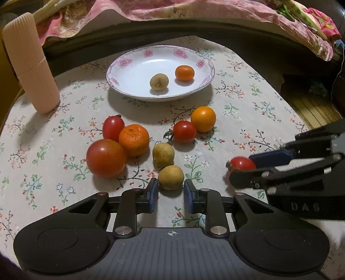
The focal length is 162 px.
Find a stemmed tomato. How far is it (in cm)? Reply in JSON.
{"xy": [184, 131], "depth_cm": 18.2}
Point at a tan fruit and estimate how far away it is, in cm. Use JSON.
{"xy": [171, 177], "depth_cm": 15.0}
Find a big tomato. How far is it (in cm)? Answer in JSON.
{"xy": [105, 157], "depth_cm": 14.3}
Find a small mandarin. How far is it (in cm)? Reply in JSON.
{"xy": [184, 73], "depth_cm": 24.1}
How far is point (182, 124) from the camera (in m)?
0.18
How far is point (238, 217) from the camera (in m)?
0.08
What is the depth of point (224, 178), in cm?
17.3
